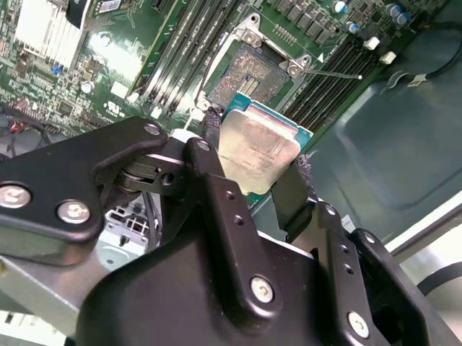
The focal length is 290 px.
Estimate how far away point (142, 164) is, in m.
0.099
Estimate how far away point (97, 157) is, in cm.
7.9
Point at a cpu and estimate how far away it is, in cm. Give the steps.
Location: (257, 148)
Edge pixels: (220, 127), (283, 172)
Apparent size = √((283 - 220)² + (172 - 127)²) = 77 px
Real size ≈ 4.1 cm
Distance from the camera = focal length · real size / apparent size = 290 · 4.1 / 77 = 15.4 cm
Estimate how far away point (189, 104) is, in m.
0.266
